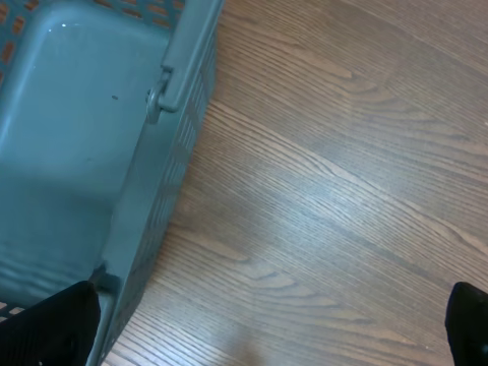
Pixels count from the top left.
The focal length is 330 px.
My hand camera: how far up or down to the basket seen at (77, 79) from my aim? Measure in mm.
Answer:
9 mm up.
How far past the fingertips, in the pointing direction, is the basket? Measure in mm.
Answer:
357 mm.
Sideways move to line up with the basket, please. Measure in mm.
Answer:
239 mm to the left.
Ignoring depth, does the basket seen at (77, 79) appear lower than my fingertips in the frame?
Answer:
No.
